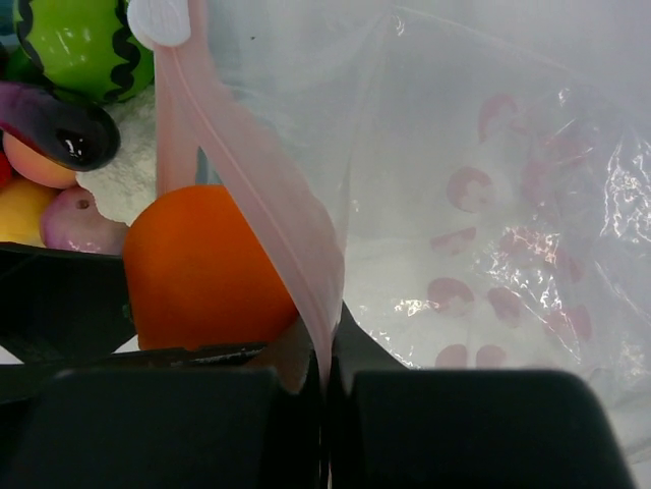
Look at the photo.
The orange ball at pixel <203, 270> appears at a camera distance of 5.2 in.
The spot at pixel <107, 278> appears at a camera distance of 6.6 in.
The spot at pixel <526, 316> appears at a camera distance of 11.0 in.
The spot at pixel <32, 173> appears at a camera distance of 13.1 in.
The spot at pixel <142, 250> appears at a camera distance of 5.4 in.
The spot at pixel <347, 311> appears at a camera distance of 4.8 in.
